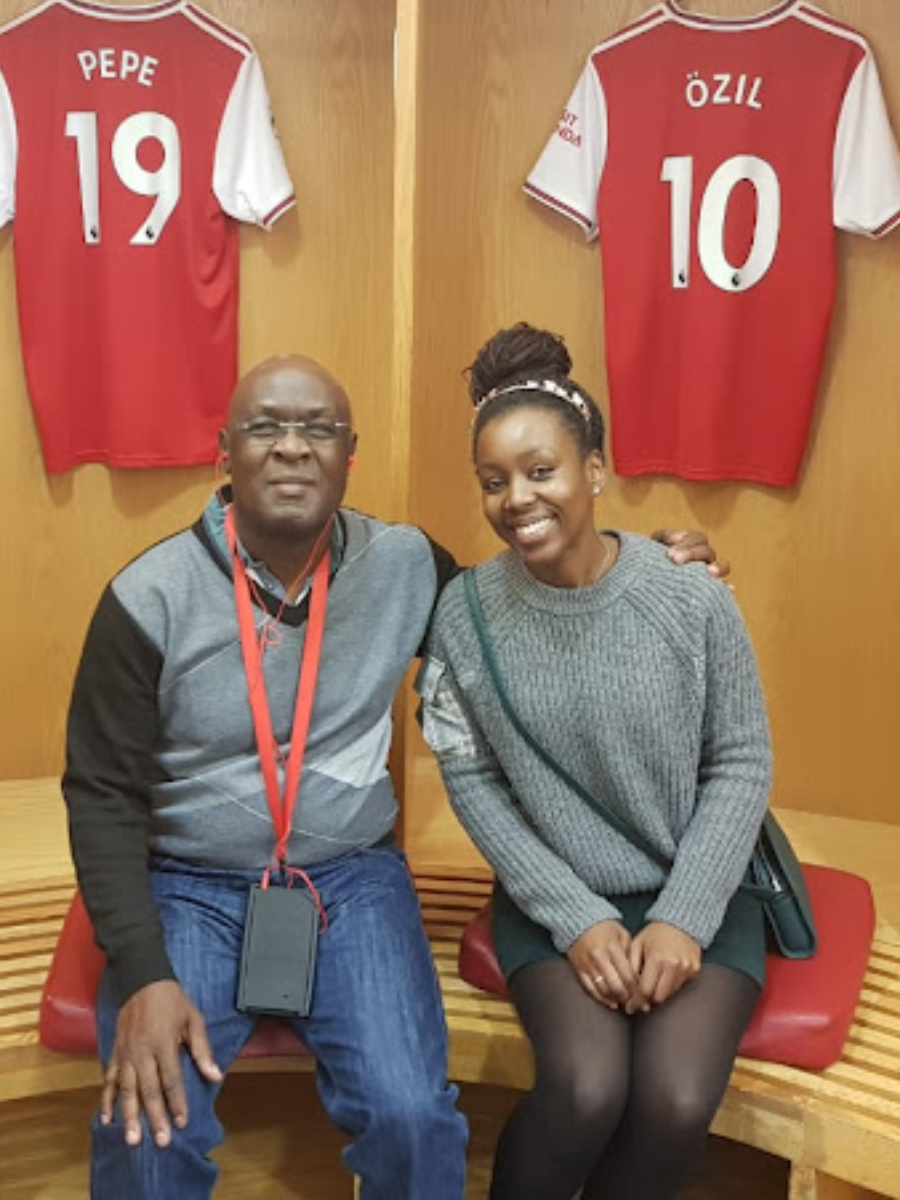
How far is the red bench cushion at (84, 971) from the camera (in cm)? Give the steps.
Edges: (67, 905), (304, 1056)
Physical size: about 36.9 cm
Size in the image = sqrt((304 - 67)^2 + (1056 - 905)^2) = 281 px
Focal length: about 1510 px
Distance from the camera = focal length * physical size / size in the image = 1510 * 36.9 / 281 = 198.3 cm
